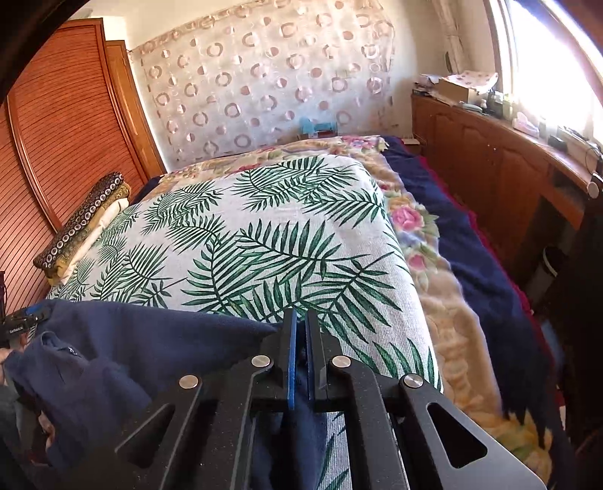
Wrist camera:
the surface at x=297, y=65–the surface at x=301, y=115 distance: 17.8 inches
the surface at x=418, y=212–the surface at x=462, y=159 distance: 34.5 inches
the surface at x=365, y=236–the surface at x=380, y=66 distance: 76.6 inches
depth reading for the surface at x=418, y=212: 26.4 inches
